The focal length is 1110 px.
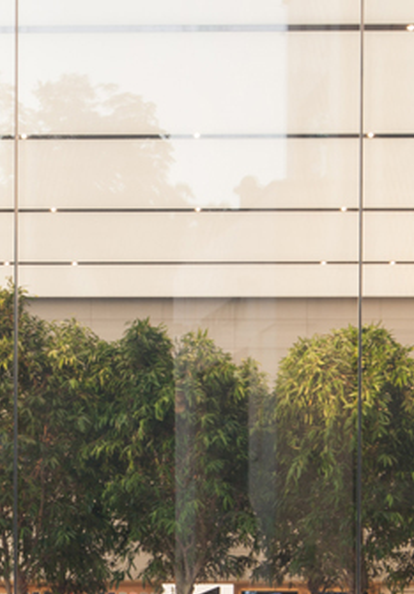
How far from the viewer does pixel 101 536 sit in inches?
369

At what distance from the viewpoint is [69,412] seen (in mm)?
9506

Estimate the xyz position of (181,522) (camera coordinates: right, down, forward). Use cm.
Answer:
(-22, 193, 940)

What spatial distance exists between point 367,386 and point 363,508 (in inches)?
42.4

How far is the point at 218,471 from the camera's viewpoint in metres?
9.48

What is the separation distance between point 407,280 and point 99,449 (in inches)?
124

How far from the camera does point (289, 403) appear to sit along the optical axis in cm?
963

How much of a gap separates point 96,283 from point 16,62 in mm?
2008

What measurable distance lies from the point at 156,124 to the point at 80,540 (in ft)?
11.9

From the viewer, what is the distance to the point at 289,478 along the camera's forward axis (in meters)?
9.56

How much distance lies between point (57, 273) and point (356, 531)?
3.43 meters

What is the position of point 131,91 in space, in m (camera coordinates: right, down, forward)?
(-0.65, -1.77, 9.76)

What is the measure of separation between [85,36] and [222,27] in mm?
1177

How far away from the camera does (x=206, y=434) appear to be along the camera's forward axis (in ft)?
31.2

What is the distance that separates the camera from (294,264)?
967 cm

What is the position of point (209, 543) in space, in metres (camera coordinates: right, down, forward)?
(0.02, 2.11, 9.39)

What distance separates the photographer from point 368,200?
32.7 ft

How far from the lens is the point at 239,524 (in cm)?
946
